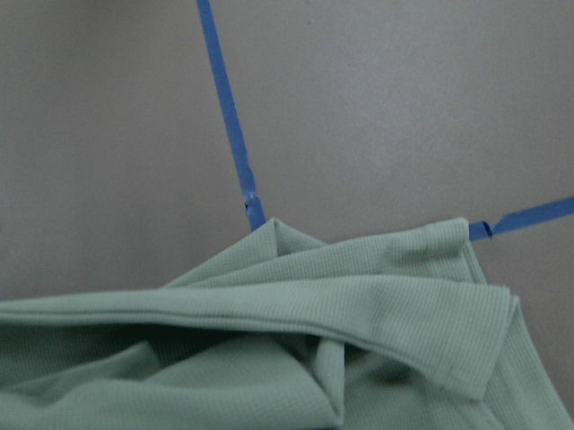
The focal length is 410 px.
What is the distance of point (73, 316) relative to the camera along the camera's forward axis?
229 millimetres

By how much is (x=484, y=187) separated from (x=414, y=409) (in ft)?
0.426

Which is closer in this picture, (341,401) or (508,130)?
(341,401)

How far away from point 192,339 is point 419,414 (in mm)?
120

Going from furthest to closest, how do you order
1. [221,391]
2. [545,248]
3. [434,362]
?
[545,248]
[434,362]
[221,391]

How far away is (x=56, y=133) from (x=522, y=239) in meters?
0.315

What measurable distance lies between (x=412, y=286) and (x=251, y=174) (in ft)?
0.390

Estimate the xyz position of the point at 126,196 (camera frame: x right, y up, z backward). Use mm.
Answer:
(-105, 11, -271)

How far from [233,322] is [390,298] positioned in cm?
8.2

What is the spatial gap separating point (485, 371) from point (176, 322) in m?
0.156

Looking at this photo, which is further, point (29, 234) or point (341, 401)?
point (29, 234)

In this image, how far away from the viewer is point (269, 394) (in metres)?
0.183

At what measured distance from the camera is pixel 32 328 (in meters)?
0.231

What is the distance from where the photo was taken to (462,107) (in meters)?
0.264

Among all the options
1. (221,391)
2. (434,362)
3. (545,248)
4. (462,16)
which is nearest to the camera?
(221,391)

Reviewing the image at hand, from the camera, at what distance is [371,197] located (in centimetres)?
24.9

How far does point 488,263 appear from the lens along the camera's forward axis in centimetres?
22.7

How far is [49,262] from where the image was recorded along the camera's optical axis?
0.856ft

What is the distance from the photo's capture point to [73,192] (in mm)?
277

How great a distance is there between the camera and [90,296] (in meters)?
0.234

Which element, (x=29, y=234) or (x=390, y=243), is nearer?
(x=390, y=243)

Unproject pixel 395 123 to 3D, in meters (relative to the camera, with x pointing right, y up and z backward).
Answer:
(0.069, 0.058, -0.266)

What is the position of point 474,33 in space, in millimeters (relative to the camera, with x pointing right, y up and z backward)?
(128, 123, -283)
